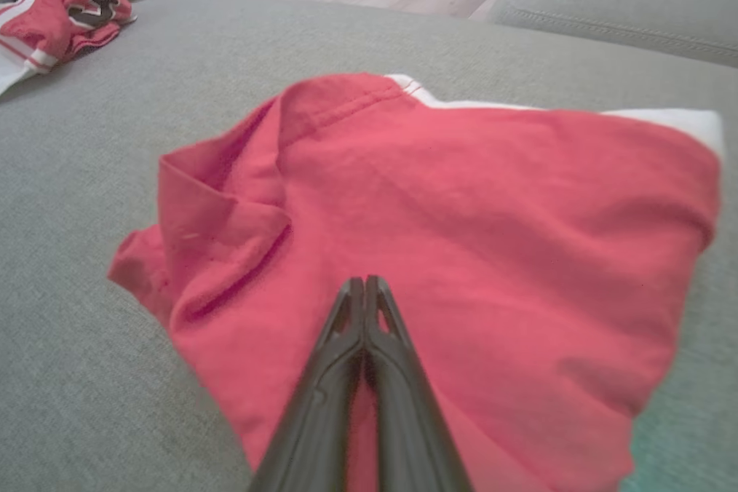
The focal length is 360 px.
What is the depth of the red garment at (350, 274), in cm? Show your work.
Physical span ≈ 16.6 cm
Endpoints: (117, 251), (683, 308)
Apparent span = √((683 - 117)² + (308 - 251)²) = 569 px
Distance from the camera = focal length × physical span / apparent span = 360 × 16.6 / 569 = 10.5 cm
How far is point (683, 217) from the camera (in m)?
0.10
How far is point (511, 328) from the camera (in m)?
0.10
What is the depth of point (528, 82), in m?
0.21
